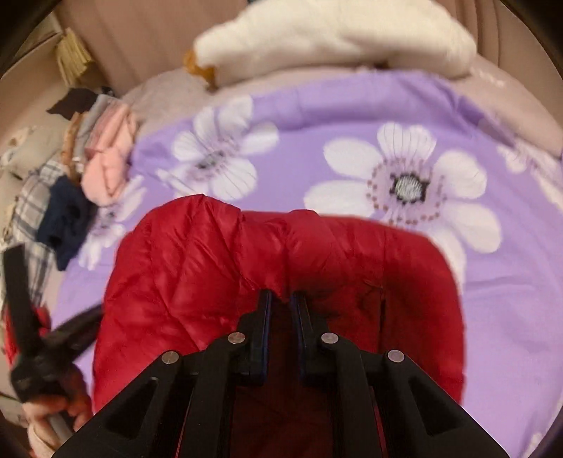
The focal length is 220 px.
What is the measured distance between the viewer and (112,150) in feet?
1.299

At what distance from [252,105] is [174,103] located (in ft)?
1.141

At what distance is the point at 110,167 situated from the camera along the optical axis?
0.399m

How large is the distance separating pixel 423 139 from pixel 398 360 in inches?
11.73

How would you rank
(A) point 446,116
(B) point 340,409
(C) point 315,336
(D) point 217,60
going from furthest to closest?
1. (D) point 217,60
2. (A) point 446,116
3. (C) point 315,336
4. (B) point 340,409

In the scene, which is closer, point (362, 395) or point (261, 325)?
point (362, 395)

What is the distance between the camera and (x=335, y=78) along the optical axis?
0.844ft

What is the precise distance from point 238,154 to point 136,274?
9.91 inches

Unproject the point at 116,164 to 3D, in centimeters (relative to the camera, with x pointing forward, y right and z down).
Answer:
(40.7, -41.2, -19.5)

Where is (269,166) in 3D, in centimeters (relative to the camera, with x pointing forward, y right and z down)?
(28.4, -1.6, -10.2)

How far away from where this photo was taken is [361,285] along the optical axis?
0.125 m

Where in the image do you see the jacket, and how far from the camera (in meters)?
(197,268), 0.127 meters

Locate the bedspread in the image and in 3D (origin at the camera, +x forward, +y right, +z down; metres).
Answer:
[422, 141], at (0.230, 0.198, -0.140)

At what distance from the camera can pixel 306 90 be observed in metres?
0.274

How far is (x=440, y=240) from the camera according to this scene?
0.550 feet

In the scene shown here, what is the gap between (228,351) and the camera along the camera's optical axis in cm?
6.7

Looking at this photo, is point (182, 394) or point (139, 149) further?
point (139, 149)

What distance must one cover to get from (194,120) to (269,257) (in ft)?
1.228

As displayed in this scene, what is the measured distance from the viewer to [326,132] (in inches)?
11.33
